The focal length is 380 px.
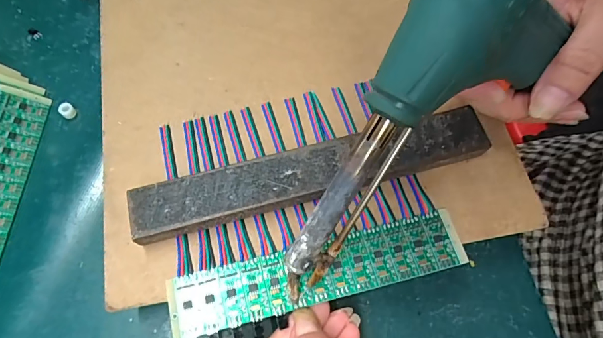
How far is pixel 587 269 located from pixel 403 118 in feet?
0.552

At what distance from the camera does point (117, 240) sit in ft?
0.706

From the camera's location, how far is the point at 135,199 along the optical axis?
0.208 meters

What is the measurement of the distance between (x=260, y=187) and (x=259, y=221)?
0.86 inches

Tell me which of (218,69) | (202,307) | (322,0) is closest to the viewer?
(202,307)

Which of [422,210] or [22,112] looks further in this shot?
[22,112]

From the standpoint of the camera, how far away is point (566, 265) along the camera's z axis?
0.266 meters

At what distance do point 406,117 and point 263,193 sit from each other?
0.300ft

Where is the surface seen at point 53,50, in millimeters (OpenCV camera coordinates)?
(-200, -96, 301)

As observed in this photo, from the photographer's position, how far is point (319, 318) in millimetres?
207

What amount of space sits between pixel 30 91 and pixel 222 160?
168 mm

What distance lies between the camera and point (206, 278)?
0.209 m

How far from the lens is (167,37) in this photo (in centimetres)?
26.9

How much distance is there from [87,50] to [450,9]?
280 mm

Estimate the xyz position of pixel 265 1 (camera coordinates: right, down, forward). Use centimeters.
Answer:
(-2.7, -12.4, 28.5)

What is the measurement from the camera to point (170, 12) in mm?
277

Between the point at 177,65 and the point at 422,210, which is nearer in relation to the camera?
the point at 422,210

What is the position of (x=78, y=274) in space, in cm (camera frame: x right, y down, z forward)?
(-14.2, 6.7, 23.8)

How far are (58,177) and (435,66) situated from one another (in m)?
0.252

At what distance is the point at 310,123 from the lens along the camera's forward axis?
24.8cm

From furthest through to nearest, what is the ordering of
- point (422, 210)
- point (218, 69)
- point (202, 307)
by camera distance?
point (218, 69) → point (422, 210) → point (202, 307)

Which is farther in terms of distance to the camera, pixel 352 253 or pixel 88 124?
pixel 88 124

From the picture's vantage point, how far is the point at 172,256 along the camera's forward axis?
213mm
